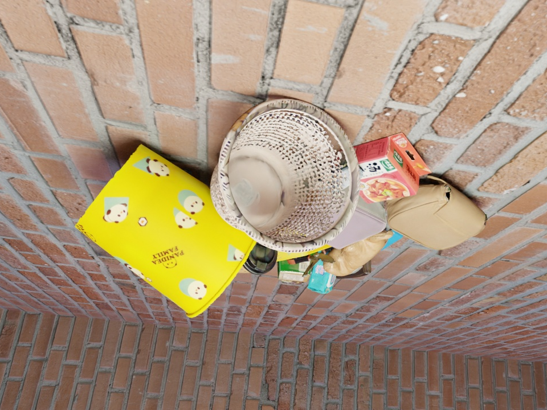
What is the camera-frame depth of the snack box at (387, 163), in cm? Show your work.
Edges: (359, 187), (431, 171)
Actual size parallel to the image plane ~ 12.7 cm
Size in pixels = sqrt((431 - 359)**2 + (187 - 171)**2) = 74 px
Focal length ~ 520 px
Depth = focal length * actual size / size in pixels = 520 * 12.7 / 74 = 89.2 cm
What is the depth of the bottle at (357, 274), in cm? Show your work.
Edges: (316, 265), (371, 262)
Actual size parallel to the image plane ~ 15.2 cm
Size in pixels = sqrt((371 - 316)**2 + (265 - 262)**2) = 55 px
Depth = focal length * actual size / size in pixels = 520 * 15.2 / 55 = 143.7 cm
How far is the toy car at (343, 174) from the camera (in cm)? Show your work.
Edges: (330, 178), (360, 178)
Actual size parallel to the image plane ~ 5.0 cm
Size in pixels = 360 - 330 = 30 px
Depth = focal length * actual size / size in pixels = 520 * 5.0 / 30 = 86.7 cm
